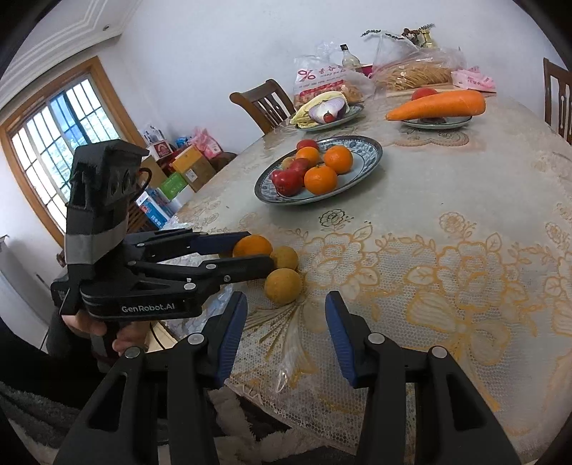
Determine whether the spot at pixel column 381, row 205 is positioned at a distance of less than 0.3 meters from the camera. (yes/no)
Yes.
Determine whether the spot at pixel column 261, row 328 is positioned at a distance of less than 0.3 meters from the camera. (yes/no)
Yes.
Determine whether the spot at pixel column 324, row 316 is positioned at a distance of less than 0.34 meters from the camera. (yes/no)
Yes.
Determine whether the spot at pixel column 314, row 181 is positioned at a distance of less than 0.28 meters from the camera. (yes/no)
Yes.
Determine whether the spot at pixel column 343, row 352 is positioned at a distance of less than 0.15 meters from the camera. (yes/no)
Yes.
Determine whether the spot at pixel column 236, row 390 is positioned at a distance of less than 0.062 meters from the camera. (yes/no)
No.
